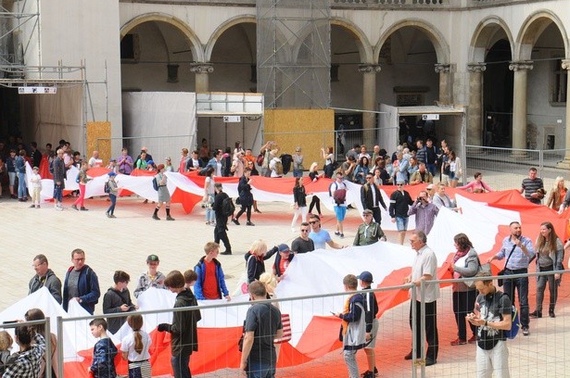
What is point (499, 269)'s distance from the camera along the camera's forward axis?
47.1 feet

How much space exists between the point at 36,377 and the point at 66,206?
1690 cm

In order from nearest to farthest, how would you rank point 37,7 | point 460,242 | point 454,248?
point 460,242
point 454,248
point 37,7

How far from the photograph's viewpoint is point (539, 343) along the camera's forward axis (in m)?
12.1

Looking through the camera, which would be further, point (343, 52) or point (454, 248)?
point (343, 52)

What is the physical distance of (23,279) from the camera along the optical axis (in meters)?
17.2

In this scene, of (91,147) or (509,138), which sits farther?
(509,138)

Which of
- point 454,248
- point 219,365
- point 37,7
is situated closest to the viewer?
point 219,365

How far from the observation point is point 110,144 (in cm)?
2964

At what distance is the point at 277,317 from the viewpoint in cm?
985

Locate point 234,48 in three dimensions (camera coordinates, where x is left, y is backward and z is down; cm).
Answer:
(183, -3867, -514)

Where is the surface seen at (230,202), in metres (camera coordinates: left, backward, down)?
(0.98, -18.92, 0.24)

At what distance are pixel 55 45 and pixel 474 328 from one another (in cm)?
1954

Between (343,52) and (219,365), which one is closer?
(219,365)

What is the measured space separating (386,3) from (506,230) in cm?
1938

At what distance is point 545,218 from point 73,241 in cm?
902

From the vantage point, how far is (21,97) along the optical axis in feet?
113

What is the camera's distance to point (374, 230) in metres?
15.7

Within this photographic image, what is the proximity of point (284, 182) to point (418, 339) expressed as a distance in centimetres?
1278

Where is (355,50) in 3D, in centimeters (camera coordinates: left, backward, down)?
(-264, -3954, -519)

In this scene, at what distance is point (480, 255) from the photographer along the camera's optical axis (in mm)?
15635

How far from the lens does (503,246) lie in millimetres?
13579

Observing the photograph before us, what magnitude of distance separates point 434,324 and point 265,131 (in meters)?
21.2
